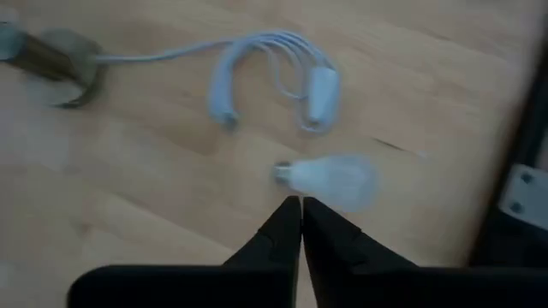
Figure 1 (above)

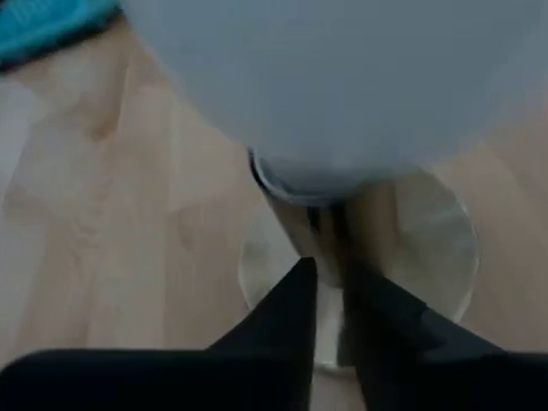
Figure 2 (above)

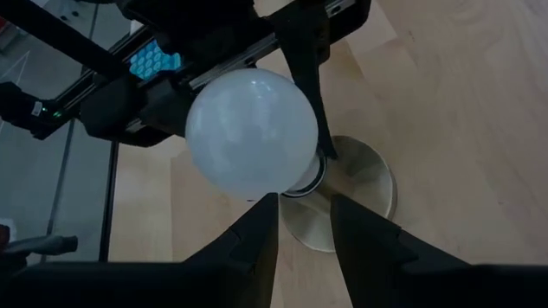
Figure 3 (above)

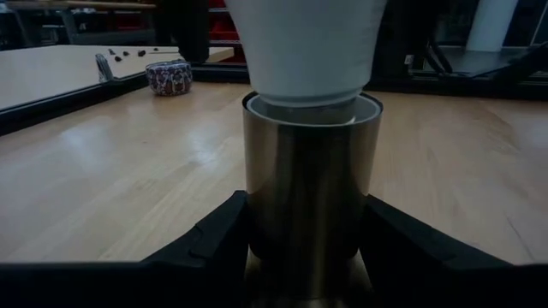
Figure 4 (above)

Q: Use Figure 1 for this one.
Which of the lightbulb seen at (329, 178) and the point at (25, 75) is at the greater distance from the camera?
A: That would be the point at (25, 75).
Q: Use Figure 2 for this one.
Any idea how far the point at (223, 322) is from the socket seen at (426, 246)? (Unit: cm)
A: roughly 9.6cm
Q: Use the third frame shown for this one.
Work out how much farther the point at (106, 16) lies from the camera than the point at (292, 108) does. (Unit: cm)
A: Approximately 310.3cm.
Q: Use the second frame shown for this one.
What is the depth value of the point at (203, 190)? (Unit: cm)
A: Around 21.9cm.
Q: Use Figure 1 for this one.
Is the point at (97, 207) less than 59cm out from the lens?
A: Yes
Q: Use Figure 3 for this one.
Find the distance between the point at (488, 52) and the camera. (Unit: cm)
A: Roughly 22.1cm.
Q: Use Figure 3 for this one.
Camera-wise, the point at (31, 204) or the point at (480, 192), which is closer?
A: The point at (480, 192).
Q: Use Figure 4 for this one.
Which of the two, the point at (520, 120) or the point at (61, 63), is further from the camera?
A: The point at (61, 63) lies farther out.
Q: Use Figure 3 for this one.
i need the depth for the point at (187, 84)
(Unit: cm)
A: The depth is 17.8cm.
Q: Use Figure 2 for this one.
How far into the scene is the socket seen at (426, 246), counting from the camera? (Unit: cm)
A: Around 15.5cm.
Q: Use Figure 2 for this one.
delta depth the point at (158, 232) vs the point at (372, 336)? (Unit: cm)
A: 13.5cm.
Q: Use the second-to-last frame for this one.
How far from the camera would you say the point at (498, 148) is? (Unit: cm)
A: Around 19.5cm.
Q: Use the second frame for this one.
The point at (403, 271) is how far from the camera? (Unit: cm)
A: Its depth is about 15.2cm.
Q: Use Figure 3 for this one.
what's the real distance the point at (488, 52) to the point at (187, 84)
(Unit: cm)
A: The distance is about 23.2cm.
